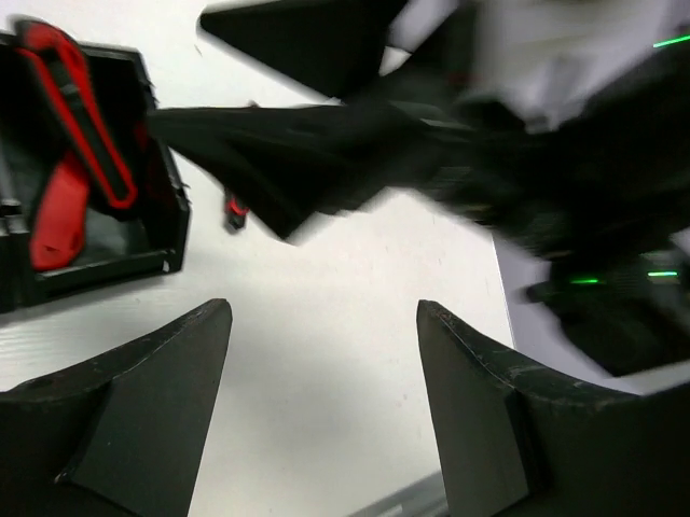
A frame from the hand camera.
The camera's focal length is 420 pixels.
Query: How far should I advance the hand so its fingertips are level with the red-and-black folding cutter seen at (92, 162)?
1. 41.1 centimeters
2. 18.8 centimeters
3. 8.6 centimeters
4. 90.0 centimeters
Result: 2. 18.8 centimeters
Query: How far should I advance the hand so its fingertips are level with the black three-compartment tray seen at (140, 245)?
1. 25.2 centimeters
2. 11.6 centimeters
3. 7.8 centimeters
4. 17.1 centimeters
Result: 4. 17.1 centimeters
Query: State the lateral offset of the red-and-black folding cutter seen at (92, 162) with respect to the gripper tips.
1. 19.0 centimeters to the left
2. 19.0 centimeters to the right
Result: 1. 19.0 centimeters to the left
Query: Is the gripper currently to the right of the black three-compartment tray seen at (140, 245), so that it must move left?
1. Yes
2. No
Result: 1. Yes
